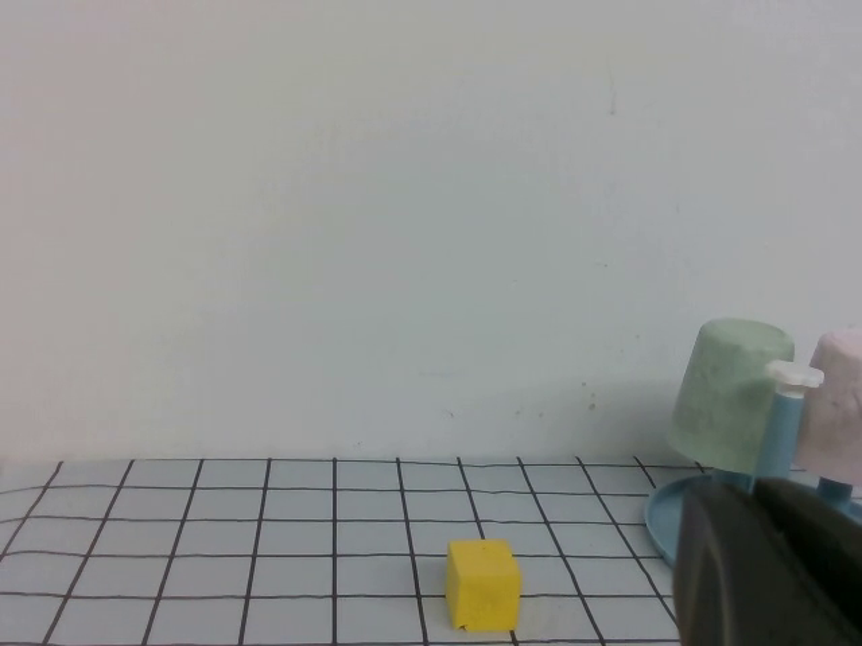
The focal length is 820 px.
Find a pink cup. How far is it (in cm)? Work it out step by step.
Position in the image: (837, 404)
Endpoints: (830, 333), (830, 477)
Size in pixels = 477 - 333 = 144 px
Physical size ~ 8.8 cm
Distance from the camera = focal length * physical size / size in pixels = 820 * 8.8 / 144 = 50.1 cm
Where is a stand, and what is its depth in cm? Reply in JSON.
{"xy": [668, 513], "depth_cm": 58.7}
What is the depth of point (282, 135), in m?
0.554
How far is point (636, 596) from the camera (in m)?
0.496
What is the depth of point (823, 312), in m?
0.649
